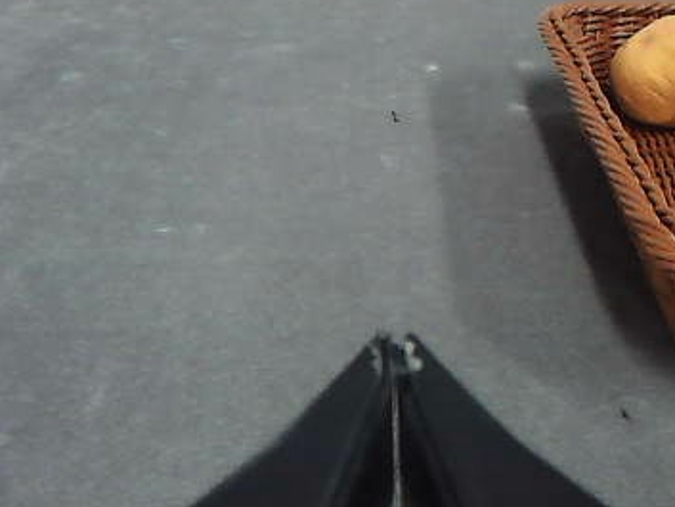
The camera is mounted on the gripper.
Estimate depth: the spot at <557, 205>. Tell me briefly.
Roughly 0.426 m from the viewpoint.
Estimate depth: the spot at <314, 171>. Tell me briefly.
Roughly 0.461 m from the viewpoint.
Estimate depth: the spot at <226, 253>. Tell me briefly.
Roughly 0.397 m from the viewpoint.
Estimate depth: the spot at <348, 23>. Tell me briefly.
Roughly 0.657 m from the viewpoint.
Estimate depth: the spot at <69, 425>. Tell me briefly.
Roughly 0.312 m from the viewpoint.
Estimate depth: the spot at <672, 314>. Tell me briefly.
Roughly 0.322 m from the viewpoint.
